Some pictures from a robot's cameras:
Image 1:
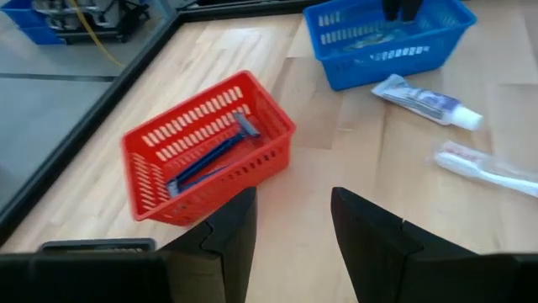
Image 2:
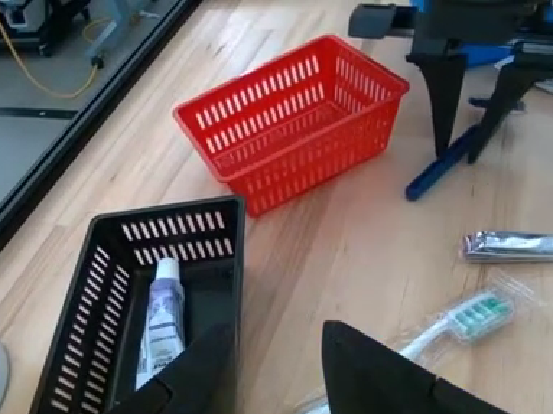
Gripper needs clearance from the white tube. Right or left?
right
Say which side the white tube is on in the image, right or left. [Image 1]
right
